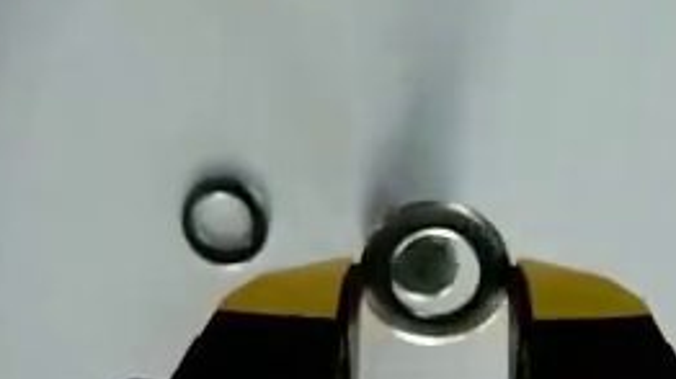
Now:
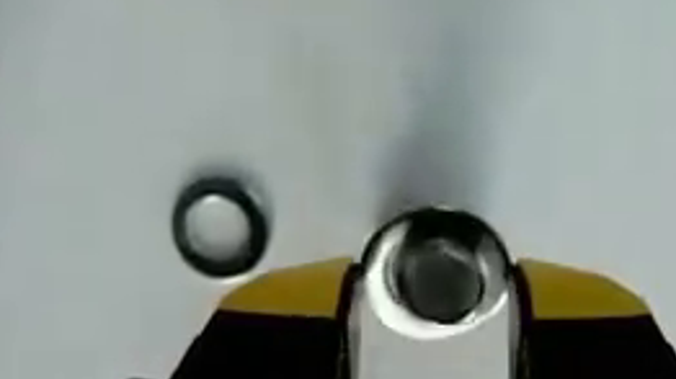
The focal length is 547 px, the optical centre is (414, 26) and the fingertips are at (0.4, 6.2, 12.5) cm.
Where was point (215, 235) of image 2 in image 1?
[221, 227]
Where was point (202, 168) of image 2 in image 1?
[207, 168]
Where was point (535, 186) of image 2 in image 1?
[518, 188]
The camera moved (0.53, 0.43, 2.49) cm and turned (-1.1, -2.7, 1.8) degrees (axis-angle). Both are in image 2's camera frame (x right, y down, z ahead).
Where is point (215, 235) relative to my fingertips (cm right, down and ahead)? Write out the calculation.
Match in image 1: (221, 227)
Lens distortion: noticeable, but triangulation still works here
Without the rotation = (221, 227) rotated by (1.1, 2.7, -1.8) degrees = (257, 218)
Parallax in x = 257 - 215 = 42 px
Pixels from centre = 257 - 414 = -157 px
Depth = (focal length * move right - pixels from centre * move ahead) / parallax = (547 * 0.53 - (-157) * 2.49) / 42 = (289.91 - (-390.93)) / 42 = 680.84 / 42 = 16.2 cm
Right of the camera: about -6.5 cm
Down from the camera: about 6.9 cm
From the fingertips = (right, down, depth) - fingertips = (-6.5, 6.9, 16.2) - (0.4, 6.2, 12.5) = (-6.9, 0.7, 3.7) cm
Between the fingers? no
